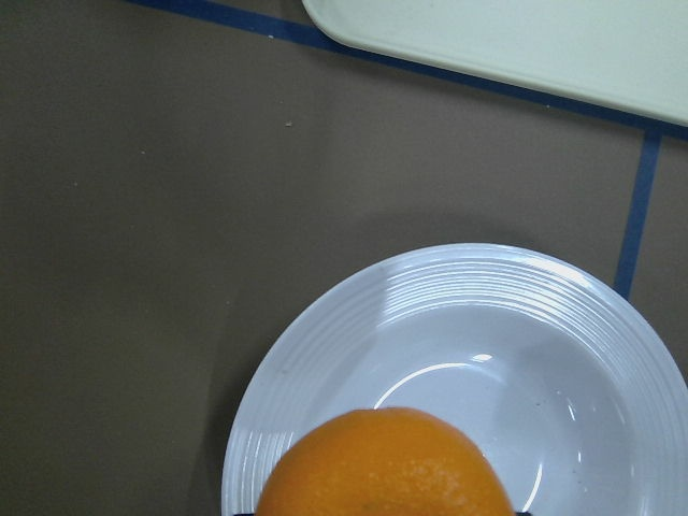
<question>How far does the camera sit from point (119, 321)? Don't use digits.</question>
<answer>twenty-five centimetres</answer>
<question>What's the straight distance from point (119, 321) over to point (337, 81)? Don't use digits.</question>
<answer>seventeen centimetres</answer>
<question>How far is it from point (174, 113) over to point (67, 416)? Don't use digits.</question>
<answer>sixteen centimetres</answer>
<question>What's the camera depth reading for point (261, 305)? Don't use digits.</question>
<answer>twenty-five centimetres</answer>
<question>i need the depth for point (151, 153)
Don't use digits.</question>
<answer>twenty-five centimetres</answer>
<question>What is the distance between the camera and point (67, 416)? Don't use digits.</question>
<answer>twenty-five centimetres</answer>
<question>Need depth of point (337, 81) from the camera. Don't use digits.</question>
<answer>twenty-six centimetres</answer>
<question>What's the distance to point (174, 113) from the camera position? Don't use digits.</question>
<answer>twenty-five centimetres</answer>
